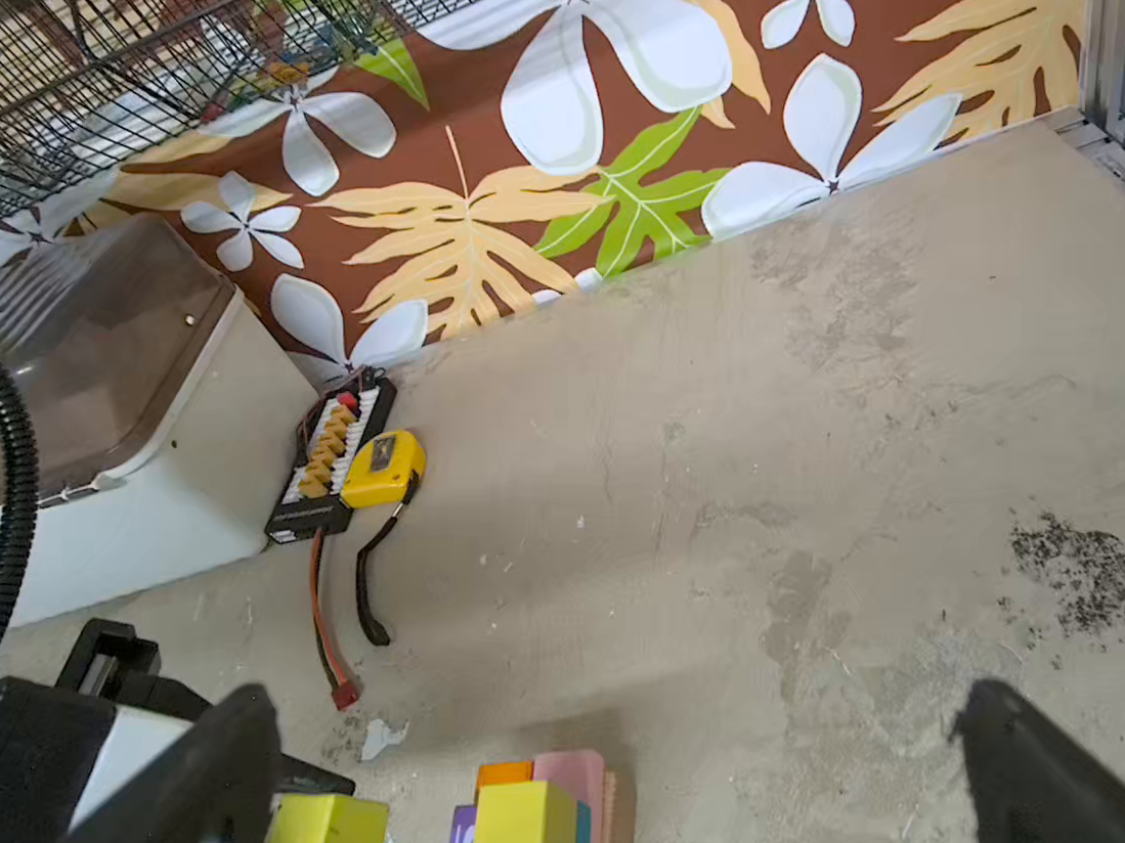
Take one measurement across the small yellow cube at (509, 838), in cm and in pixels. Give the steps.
Physical size ≈ 3.8 cm
Opposite edges: (474, 837), (575, 840)
Size in the image = √((575 - 474)² + (840 - 837)²) = 101 px
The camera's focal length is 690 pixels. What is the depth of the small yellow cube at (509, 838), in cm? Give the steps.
Depth = focal length · physical size / size in the image = 690 · 3.8 / 101 = 26.0 cm
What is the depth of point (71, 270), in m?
0.492
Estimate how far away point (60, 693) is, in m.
0.161
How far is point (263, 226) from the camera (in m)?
0.610
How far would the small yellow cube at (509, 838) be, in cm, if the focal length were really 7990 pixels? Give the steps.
Depth = focal length · physical size / size in the image = 7990 · 3.8 / 101 = 300.6 cm
